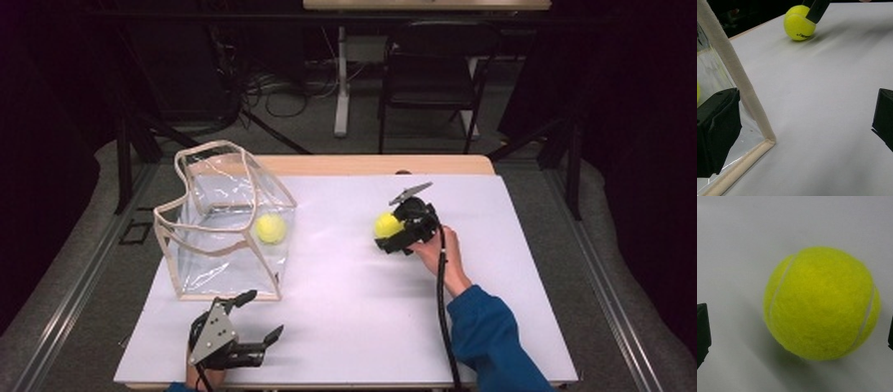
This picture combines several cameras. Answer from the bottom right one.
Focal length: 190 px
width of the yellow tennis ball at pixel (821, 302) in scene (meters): 0.060
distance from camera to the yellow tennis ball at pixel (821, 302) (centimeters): 8.3
